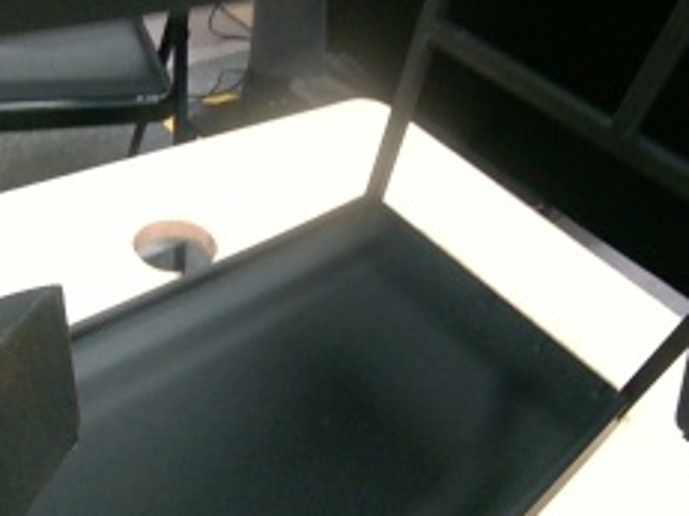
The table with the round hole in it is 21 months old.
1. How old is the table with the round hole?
The table is 21 months old.
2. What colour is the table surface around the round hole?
White
3. What's the length of the vector from the point at (x=85, y=302) to the point at (x=404, y=234) in inches?
7.3
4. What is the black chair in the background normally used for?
Sitting on
5. Guess how far the dark tray at (x=308, y=416) is from the lens. Report lengths in inches.
11.0
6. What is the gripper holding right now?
The gripper isn't holding anything.
7. What's the depth of the point at (x=296, y=386) in this frame in inches?
11.4
